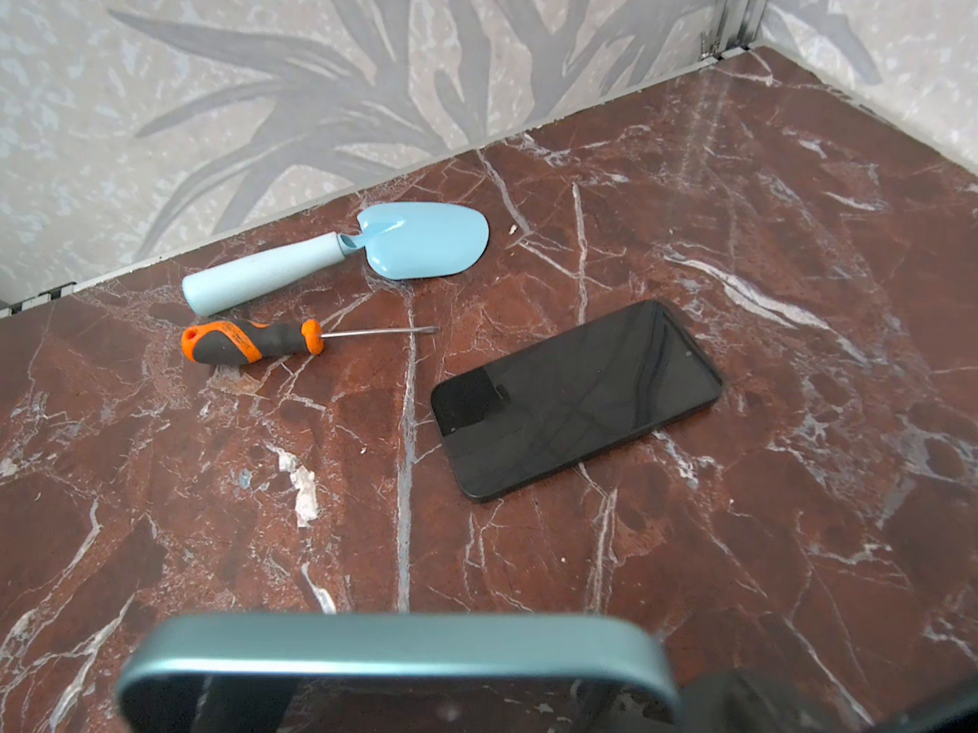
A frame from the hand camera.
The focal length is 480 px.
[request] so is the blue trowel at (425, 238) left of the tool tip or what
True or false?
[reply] true
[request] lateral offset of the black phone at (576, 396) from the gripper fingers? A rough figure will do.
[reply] Roughly 50 mm to the right.
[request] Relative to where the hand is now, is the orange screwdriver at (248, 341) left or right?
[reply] Left, no doubt.
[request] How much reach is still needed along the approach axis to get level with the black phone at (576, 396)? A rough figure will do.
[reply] 170 mm forward.
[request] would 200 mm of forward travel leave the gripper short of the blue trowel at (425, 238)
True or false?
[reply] true
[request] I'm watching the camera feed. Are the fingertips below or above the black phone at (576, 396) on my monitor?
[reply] In the 2D image, the fingertips are below the black phone at (576, 396).
